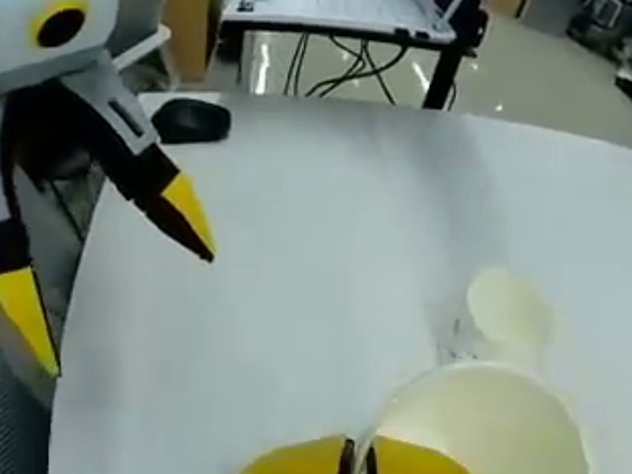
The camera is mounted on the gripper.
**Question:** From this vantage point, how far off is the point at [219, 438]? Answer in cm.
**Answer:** 27.3

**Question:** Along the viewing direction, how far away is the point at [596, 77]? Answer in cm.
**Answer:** 308.7

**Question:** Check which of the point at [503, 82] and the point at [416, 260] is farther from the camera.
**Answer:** point at [503, 82]

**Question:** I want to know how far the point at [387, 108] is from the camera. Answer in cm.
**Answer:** 59.7

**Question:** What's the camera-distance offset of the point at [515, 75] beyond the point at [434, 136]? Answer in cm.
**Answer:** 198.3

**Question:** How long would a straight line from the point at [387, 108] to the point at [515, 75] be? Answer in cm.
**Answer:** 250.2

